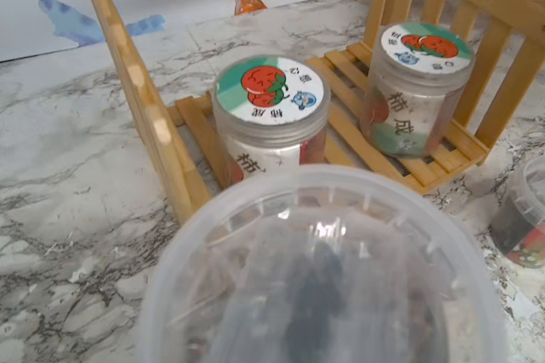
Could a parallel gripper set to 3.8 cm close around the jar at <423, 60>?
No.

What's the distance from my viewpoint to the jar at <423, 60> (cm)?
About 28.4 cm.

